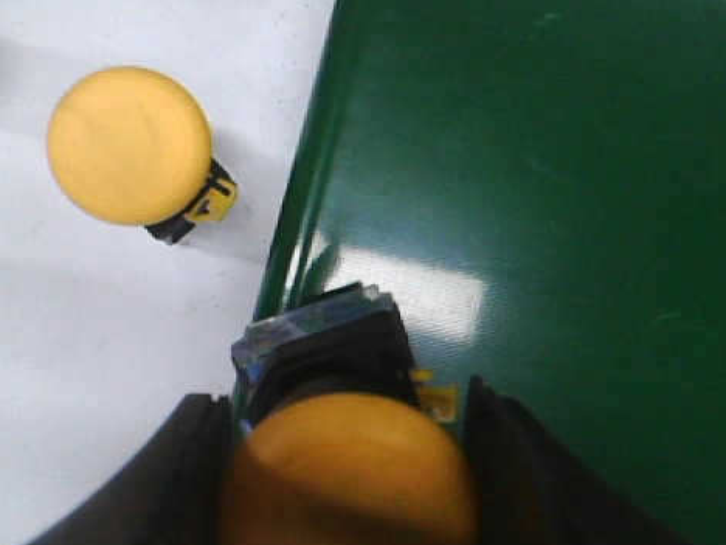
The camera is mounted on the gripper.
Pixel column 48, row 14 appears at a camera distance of 0.250 meters.
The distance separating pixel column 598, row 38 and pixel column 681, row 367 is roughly 0.087 meters.
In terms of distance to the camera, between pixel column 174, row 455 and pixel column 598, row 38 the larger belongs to pixel column 598, row 38.
